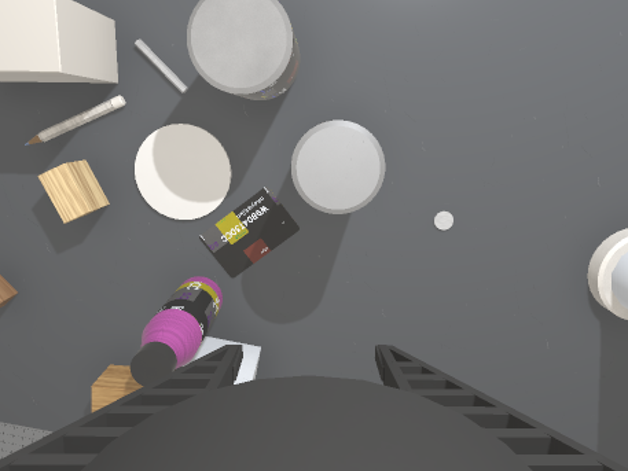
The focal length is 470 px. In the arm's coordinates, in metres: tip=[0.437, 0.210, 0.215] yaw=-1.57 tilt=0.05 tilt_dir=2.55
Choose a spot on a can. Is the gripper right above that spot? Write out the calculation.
Can: pixel (337, 166)
Where the gripper would land: (318, 197)
Gap right in the image ≈ 0.014 m
Gap up in the image ≈ 0.042 m
Image right, in the arm's axes = (cos(yaw), sin(yaw)) = (cos(-1.57), sin(-1.57)) = (0.001, -1.000)
Image up, in the arm's axes = (-sin(yaw), cos(yaw)) = (1.000, 0.001)
Move = gap right * image right + gap up * image up = 0.014 * (0.001, -1.000) + 0.042 * (1.000, 0.001) = (0.042, -0.014) m
Target = tip + move = (0.437, 0.210) + (0.042, -0.014) = (0.479, 0.196) m
Distance to move = sqrt(0.042^2 + (-0.014)^2) = 0.044 m
Lined up (within 0.02 m)? 0.044 >= 0.02, so no
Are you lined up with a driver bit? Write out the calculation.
Driver bit: pixel (161, 66)
Where the gripper would land: (318, 197)
Gap right in the image ≈ -0.143 m
Gap up in the image ≈ 0.121 m
Image right, in the arm's axes = (cos(yaw), sin(yaw)) = (cos(-1.57), sin(-1.57)) = (0.001, -1.000)
Image up, in the arm's axes = (-sin(yaw), cos(yaw)) = (1.000, 0.001)
Move = gap right * image right + gap up * image up = -0.143 * (0.001, -1.000) + 0.121 * (1.000, 0.001) = (0.121, 0.143) m
Target = tip + move = (0.437, 0.210) + (0.121, 0.143) = (0.558, 0.353) m
Distance to move = sqrt(0.121^2 + 0.143^2) = 0.187 m
Lined up (within 0.02 m)? 0.187 >= 0.02, so no
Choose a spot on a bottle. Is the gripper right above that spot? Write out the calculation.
Bottle: pixel (176, 330)
Where the gripper would land: (318, 197)
Gap right in the image ≈ -0.108 m
Gap up in the image ≈ -0.088 m
Image right, in the arm's axes = (cos(yaw), sin(yaw)) = (cos(-1.57), sin(-1.57)) = (0.001, -1.000)
Image up, in the arm's axes = (-sin(yaw), cos(yaw)) = (1.000, 0.001)
Move = gap right * image right + gap up * image up = -0.108 * (0.001, -1.000) + (-0.088) * (1.000, 0.001) = (-0.088, 0.108) m
Target = tip + move = (0.437, 0.210) + (-0.088, 0.108) = (0.349, 0.318) m
Distance to move = sqrt((-0.088)^2 + 0.108^2) = 0.139 m
Lined up (within 0.02 m)? 0.139 >= 0.02, so no
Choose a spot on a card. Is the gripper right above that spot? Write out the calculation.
Card: pixel (249, 232)
Where the gripper would land: (318, 197)
Gap right in the image ≈ -0.067 m
Gap up in the image ≈ -0.035 m
Image right, in the arm's axes = (cos(yaw), sin(yaw)) = (cos(-1.57), sin(-1.57)) = (0.001, -1.000)
Image up, in the arm's axes = (-sin(yaw), cos(yaw)) = (1.000, 0.001)
Move = gap right * image right + gap up * image up = -0.067 * (0.001, -1.000) + (-0.035) * (1.000, 0.001) = (-0.035, 0.067) m
Target = tip + move = (0.437, 0.210) + (-0.035, 0.067) = (0.402, 0.277) m
Distance to move = sqrt((-0.035)^2 + 0.067^2) = 0.076 m
Lined up (within 0.02 m)? 0.076 >= 0.02, so no
